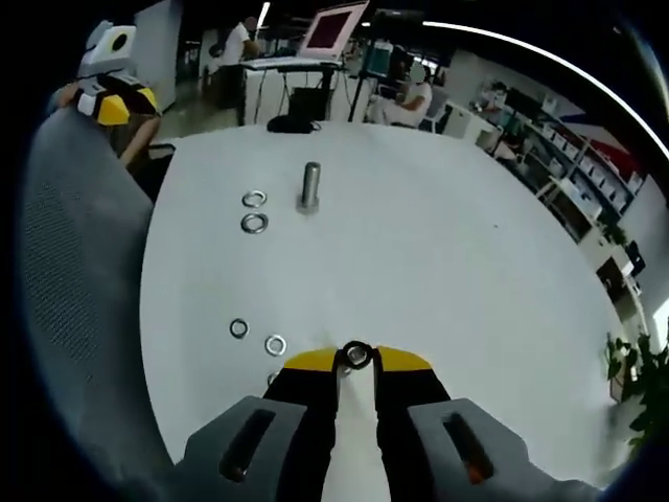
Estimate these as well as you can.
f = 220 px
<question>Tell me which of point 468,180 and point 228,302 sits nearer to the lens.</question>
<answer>Point 228,302</answer>
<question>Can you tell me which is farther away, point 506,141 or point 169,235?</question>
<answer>Point 506,141</answer>
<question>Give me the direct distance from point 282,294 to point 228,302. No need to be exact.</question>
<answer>6 cm</answer>
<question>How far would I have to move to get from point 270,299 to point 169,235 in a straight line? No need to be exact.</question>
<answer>17 cm</answer>
